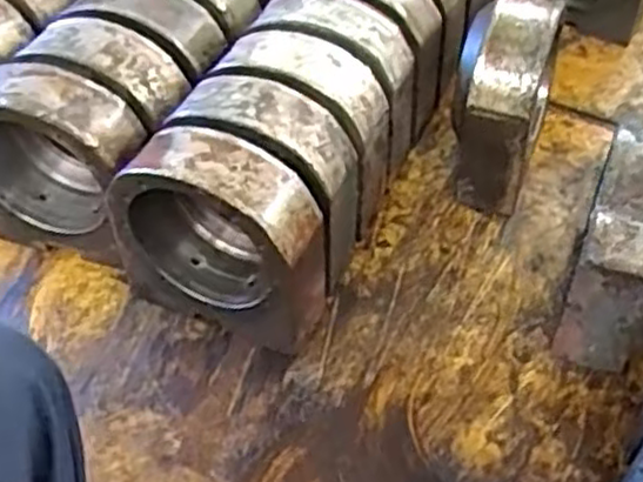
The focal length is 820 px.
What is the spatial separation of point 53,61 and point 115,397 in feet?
1.205

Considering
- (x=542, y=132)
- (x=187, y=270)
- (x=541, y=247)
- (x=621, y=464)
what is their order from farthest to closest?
(x=542, y=132) → (x=541, y=247) → (x=187, y=270) → (x=621, y=464)

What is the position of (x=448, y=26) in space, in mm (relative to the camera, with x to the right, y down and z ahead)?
(168, -283, 1082)

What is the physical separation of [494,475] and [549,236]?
32.8cm

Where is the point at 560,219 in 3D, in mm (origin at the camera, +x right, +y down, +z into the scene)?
(303, -28, 1035)

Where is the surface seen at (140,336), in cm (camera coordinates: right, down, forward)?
(-20.4, 10.8, 94.2)

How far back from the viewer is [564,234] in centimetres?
101.8

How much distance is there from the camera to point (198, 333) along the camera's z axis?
3.101ft

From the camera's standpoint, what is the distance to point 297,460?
2.774ft

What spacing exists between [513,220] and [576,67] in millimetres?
347

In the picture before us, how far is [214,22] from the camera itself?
3.233ft

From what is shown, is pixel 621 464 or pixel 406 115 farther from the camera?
pixel 406 115

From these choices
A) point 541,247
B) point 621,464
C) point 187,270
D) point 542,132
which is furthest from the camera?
point 542,132

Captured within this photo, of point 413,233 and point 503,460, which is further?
point 413,233

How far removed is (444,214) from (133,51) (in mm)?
426

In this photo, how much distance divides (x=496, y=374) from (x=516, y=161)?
0.841 feet

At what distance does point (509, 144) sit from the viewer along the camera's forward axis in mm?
969

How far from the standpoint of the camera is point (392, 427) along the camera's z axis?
0.867 m

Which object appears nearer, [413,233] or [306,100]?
[306,100]

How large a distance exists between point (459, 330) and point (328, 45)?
356 millimetres

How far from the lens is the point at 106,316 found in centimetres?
96.8

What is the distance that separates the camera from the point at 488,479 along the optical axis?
0.827 metres

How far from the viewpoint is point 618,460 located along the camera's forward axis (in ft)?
2.717
